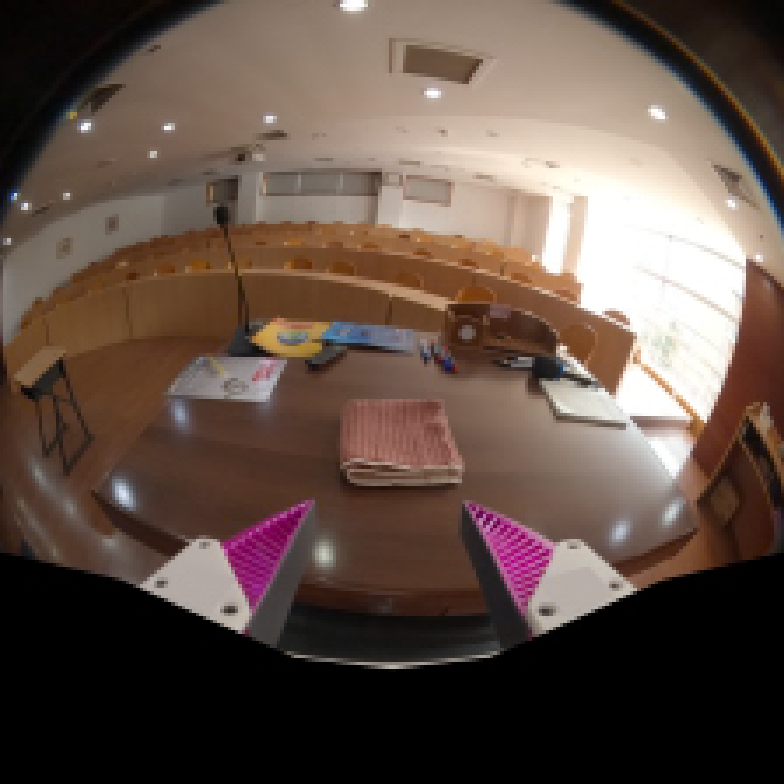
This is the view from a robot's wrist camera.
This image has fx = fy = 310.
Query: Does the booklet near (x=243, y=379) appear somewhere other than right of the photo's centre?
Result: yes
Query: After a vertical flip (top swapped with bottom), which half of the image would the booklet near (x=243, y=379) be in, right or left?
Result: left
